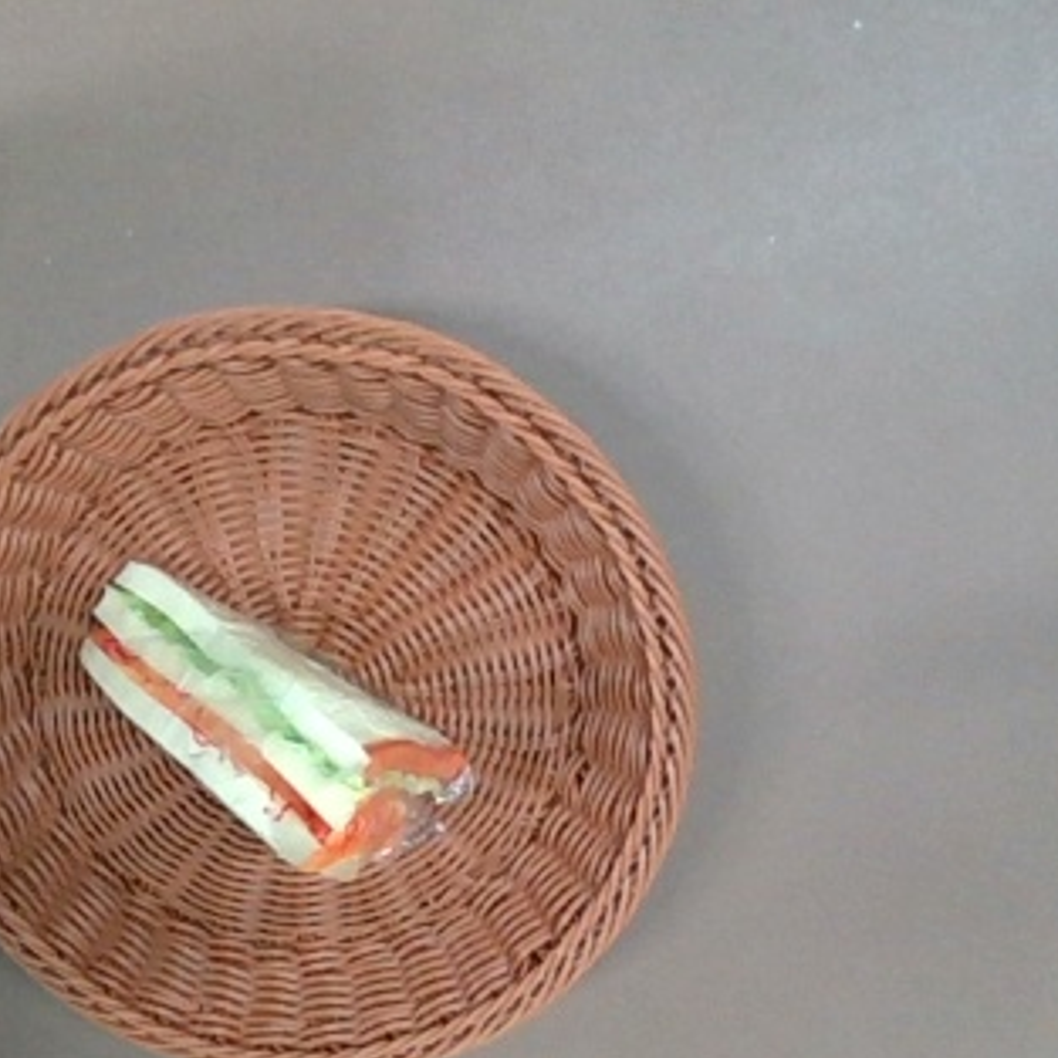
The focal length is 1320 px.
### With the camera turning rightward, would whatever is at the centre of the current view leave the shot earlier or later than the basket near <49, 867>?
later

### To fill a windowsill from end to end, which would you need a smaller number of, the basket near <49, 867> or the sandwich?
the basket

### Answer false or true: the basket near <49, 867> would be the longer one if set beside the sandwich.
true

